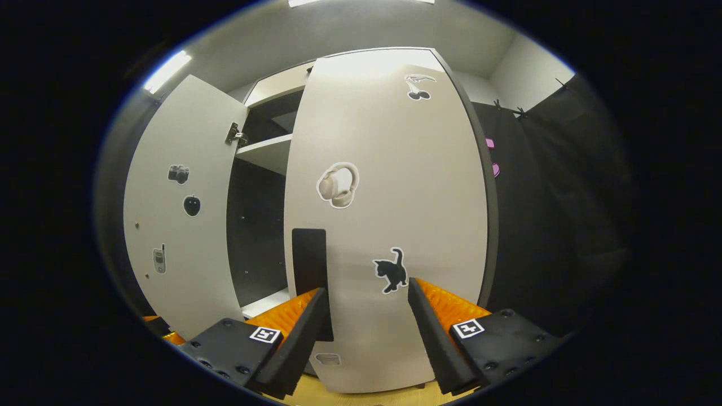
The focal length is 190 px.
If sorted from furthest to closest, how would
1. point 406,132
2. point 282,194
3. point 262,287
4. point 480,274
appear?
point 282,194
point 262,287
point 406,132
point 480,274

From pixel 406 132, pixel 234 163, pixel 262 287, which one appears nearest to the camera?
pixel 406 132

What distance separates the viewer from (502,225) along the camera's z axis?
0.633m

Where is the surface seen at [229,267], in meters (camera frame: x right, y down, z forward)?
(-0.322, 0.164, 0.329)

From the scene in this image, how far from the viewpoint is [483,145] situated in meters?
0.191

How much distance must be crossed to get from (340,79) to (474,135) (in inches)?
9.79

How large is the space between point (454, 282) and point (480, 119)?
99.1 centimetres

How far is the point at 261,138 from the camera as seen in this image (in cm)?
42.7

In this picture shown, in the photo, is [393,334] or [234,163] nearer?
[393,334]

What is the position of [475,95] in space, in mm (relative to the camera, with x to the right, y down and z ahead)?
(1039, -1164, 1093)

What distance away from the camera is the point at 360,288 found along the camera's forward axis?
19.8cm

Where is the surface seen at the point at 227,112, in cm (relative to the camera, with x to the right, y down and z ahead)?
(-31.8, -25.4, 28.0)

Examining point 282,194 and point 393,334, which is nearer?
point 393,334

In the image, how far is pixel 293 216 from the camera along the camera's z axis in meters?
0.223

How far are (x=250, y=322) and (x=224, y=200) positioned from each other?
36.6 cm

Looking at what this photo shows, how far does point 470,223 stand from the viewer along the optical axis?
0.186 metres

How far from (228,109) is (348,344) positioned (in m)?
0.582

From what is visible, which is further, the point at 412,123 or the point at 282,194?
the point at 282,194

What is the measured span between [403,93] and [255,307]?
646 millimetres

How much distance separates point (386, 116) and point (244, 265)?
1.650 ft

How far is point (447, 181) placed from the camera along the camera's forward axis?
0.197 meters

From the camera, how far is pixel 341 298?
20.1cm

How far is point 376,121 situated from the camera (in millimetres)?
221
